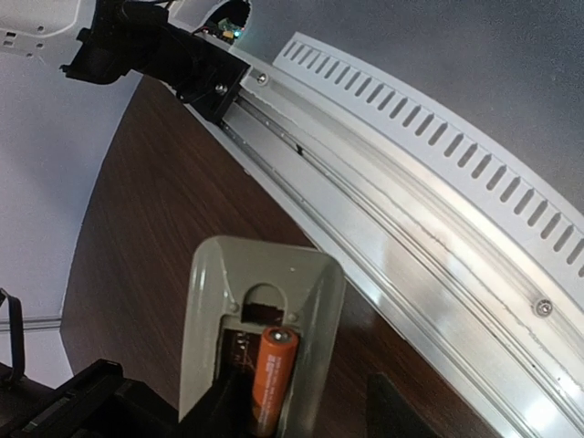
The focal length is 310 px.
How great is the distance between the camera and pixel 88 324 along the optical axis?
1.539 ft

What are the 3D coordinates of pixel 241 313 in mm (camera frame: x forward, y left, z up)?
(84, 17, -24)

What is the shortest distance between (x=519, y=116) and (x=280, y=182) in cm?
17.8

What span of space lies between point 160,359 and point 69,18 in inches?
14.39

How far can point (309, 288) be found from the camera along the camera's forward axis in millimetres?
86

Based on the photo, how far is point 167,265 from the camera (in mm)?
317

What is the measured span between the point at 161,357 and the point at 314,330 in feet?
1.04

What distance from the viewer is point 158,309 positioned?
0.33 metres

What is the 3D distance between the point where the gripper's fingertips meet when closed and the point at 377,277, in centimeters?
11.2

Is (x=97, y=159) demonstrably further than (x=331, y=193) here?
Yes

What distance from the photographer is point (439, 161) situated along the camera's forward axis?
0.17 metres

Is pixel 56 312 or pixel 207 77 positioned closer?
pixel 207 77

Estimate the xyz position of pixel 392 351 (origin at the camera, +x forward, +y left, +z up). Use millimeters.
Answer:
(182, -60, -80)

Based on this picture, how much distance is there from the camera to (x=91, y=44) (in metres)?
0.19

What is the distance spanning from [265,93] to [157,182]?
0.18 metres

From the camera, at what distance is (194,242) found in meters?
0.29

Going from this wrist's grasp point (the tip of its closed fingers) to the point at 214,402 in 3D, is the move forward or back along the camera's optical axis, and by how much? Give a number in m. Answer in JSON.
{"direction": "back", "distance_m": 0.021}

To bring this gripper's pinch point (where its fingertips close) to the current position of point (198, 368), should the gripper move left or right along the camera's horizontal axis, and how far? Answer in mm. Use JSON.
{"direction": "left", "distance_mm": 33}

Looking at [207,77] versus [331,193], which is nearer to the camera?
[331,193]

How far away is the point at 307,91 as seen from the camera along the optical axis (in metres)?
0.23

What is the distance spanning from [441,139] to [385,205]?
0.06 meters

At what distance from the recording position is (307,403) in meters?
0.09

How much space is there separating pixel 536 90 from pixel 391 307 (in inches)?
6.60

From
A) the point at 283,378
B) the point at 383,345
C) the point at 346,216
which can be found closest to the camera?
the point at 283,378

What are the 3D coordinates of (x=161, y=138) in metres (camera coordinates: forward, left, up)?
(0.344, 0.171, 0.111)

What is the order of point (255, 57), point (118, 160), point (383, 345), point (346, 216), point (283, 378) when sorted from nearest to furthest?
1. point (283, 378)
2. point (383, 345)
3. point (346, 216)
4. point (255, 57)
5. point (118, 160)

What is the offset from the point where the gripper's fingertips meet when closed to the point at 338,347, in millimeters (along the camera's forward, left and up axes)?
(110, -26, -30)
